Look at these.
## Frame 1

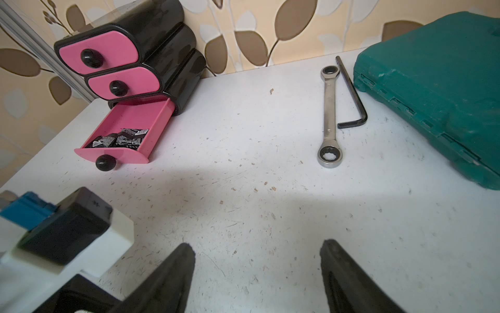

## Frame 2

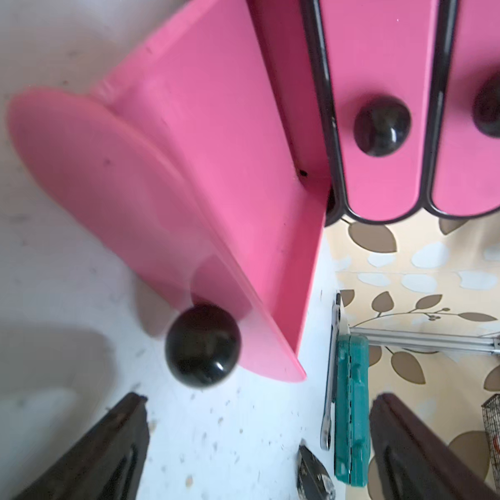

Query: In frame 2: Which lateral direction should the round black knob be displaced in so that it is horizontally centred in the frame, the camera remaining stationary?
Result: Left
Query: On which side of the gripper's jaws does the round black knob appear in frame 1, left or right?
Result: Left
